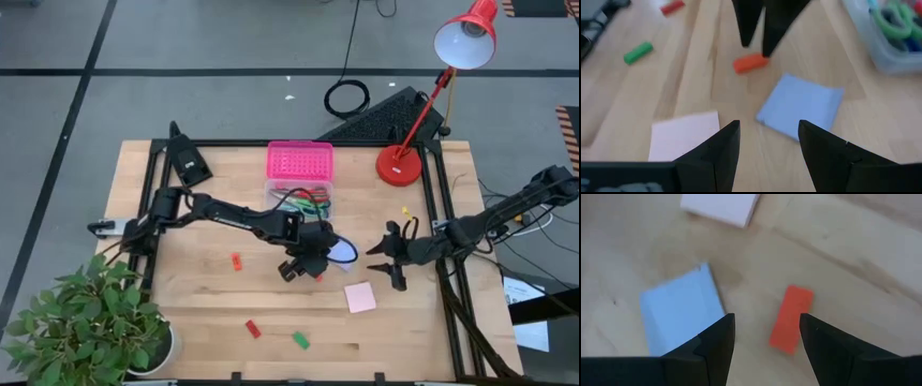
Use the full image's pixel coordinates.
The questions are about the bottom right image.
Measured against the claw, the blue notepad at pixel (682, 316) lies left.
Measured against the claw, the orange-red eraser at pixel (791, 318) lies right.
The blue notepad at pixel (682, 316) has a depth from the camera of 15.6cm.
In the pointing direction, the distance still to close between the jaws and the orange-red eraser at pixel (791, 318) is 1.6cm.
